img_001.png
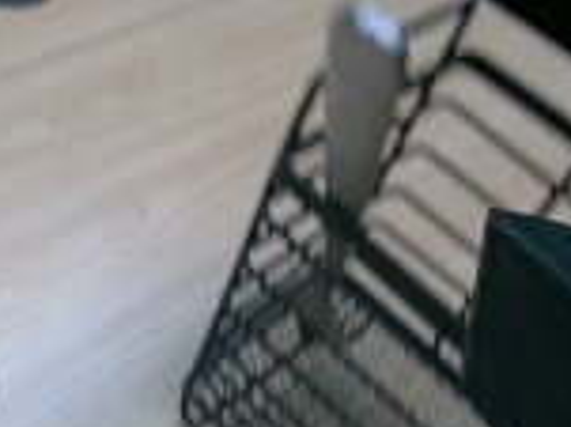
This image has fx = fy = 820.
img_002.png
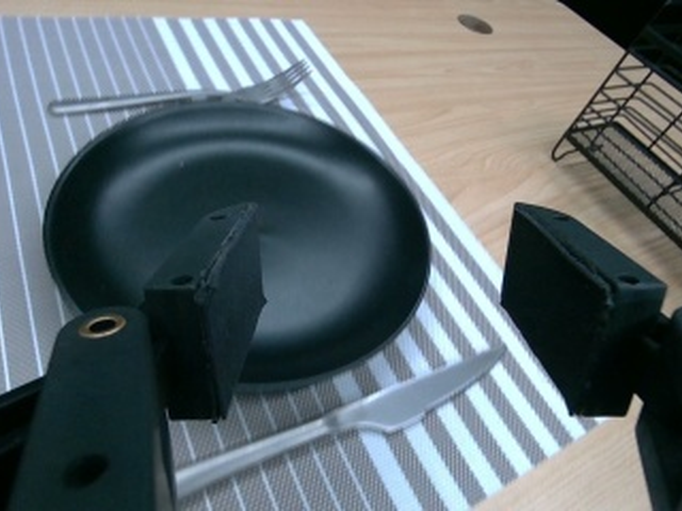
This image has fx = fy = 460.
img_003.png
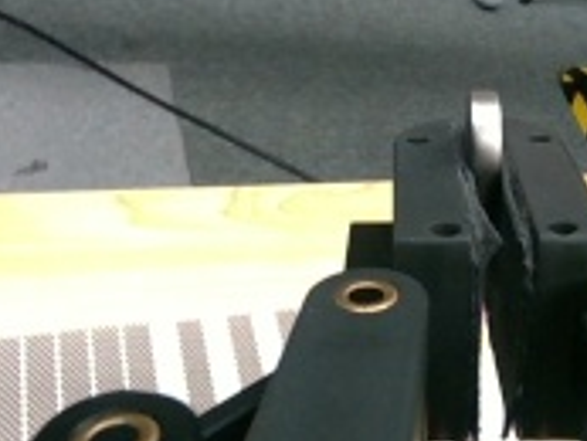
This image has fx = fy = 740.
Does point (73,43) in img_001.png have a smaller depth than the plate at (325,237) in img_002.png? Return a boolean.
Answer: false
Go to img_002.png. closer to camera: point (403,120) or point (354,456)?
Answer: point (354,456)
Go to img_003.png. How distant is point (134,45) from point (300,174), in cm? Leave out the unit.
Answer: 41.5
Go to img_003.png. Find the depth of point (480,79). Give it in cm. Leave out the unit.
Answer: 161.2
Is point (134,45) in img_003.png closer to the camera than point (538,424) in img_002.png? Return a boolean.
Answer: false
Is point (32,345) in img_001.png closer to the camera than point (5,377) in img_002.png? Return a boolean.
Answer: false
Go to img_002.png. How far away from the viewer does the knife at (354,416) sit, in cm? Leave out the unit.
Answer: 23.0
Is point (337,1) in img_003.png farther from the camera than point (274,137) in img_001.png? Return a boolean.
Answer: true
